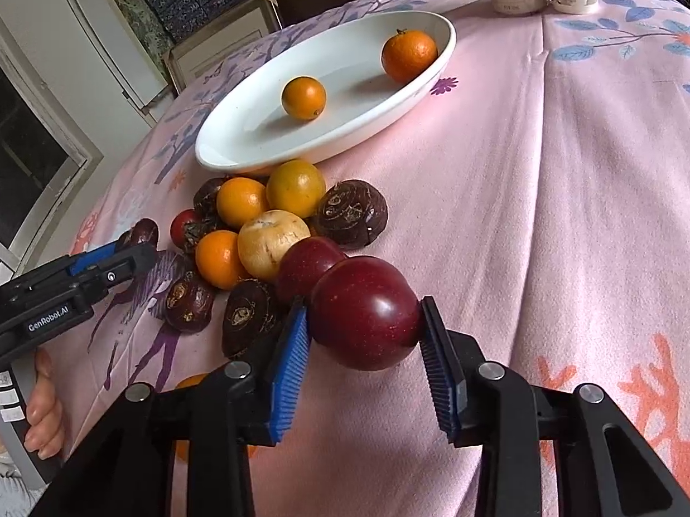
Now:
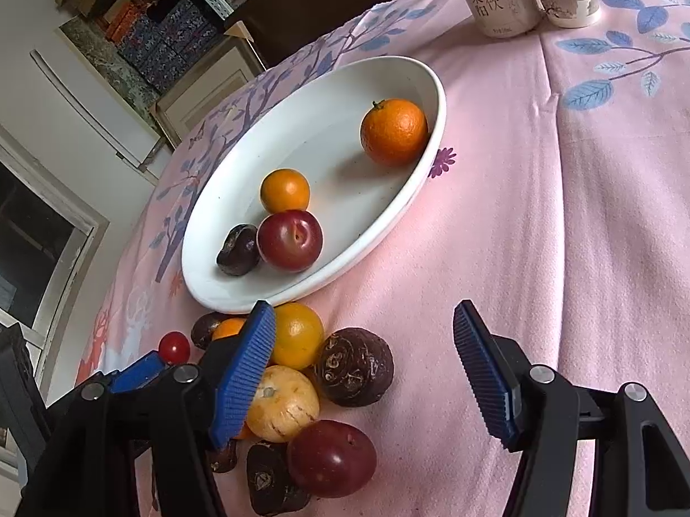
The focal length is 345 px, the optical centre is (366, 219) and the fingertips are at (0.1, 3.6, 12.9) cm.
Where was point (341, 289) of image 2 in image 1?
[347, 162]
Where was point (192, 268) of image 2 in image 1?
[207, 144]
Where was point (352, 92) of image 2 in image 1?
[374, 34]
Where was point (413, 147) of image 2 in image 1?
[424, 63]
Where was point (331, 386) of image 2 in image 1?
[330, 219]
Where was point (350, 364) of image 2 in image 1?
[352, 199]
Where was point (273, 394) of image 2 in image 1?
[272, 224]
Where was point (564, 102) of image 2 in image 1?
[553, 55]
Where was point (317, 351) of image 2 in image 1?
[319, 201]
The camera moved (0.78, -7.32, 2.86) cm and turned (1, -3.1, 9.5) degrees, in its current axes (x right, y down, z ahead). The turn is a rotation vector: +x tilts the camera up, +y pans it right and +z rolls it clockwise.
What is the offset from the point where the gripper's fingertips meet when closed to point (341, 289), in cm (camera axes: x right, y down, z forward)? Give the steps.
Match in image 1: (347, 162)
Lens distortion: small
Without the rotation = (347, 162) rotated by (-1, 3.1, -9.5) degrees = (357, 171)
Shift in y = 171 - 289 = -118 px
Pixels from centre = 171 - 219 = -48 px
Depth = (focal length * move down - pixels from centre * move ahead) / shift = (345 * (-7.32) - (-48) * 2.86) / (-118) = (-2525.4 - (-137.28)) / (-118) = -2388.12 / (-118) = 20.2 cm
Right of the camera = (x - centre x) * depth / focal length = (341 - 366) * 20.2 / 345 = -1.5 cm
Down from the camera = (y - centre y) * depth / focal length = (289 - 219) * 20.2 / 345 = 4.1 cm
From the fingertips = (right, down, depth) - fingertips = (-1.5, 4.1, 20.2) - (0.1, 3.6, 12.9) = (-1.6, 0.5, 7.3) cm
Between the fingers? no
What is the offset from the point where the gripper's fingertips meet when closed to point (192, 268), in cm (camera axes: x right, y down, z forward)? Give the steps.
Match in image 1: (207, 144)
Lens distortion: too large to triangulate
Depth by eye ~ 25.7 cm
Right of the camera ~ -14.4 cm
Down from the camera ~ 4.1 cm
From the fingertips = (right, down, depth) - fingertips = (-14.4, 4.1, 25.7) - (0.1, 3.6, 12.9) = (-14.5, 0.5, 12.8) cm
Between the fingers? no
